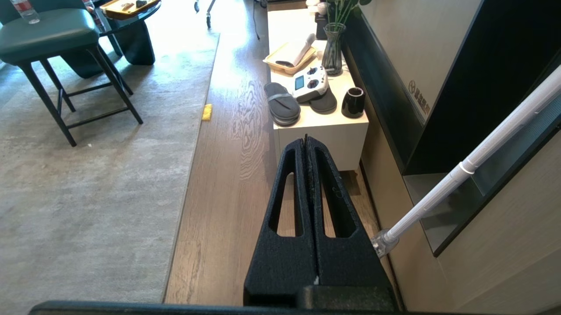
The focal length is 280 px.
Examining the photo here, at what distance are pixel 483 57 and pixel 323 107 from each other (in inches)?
23.23

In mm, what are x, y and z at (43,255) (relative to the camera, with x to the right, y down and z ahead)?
(-1033, 422, 1233)

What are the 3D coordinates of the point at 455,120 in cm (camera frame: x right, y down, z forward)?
(51.2, -11.4, 79.1)

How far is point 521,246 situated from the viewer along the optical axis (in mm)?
546

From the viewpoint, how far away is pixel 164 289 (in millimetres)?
1114

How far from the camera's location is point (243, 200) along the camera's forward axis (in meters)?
1.376

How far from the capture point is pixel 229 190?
1419mm

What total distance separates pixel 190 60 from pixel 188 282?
1779 mm

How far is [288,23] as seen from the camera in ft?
5.598

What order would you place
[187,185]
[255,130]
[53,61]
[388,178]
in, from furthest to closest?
[53,61] → [255,130] → [187,185] → [388,178]

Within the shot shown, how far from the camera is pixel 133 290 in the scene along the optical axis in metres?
1.115

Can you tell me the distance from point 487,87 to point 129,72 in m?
2.332

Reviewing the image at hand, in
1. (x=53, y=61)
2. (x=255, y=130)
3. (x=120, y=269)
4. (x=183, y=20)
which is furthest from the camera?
(x=183, y=20)

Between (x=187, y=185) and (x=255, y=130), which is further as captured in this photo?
(x=255, y=130)

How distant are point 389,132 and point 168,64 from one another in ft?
6.237

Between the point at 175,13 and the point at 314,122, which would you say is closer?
the point at 314,122

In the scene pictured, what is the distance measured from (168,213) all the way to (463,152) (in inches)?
49.15

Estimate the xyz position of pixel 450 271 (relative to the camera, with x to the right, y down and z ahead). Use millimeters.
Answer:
(481, 310, 761)

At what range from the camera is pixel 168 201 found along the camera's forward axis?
138.8 cm

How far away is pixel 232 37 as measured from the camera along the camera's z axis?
8.307 ft

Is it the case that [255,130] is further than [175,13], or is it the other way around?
[175,13]

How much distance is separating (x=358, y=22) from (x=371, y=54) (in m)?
0.237

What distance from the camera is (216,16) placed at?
2.851 m
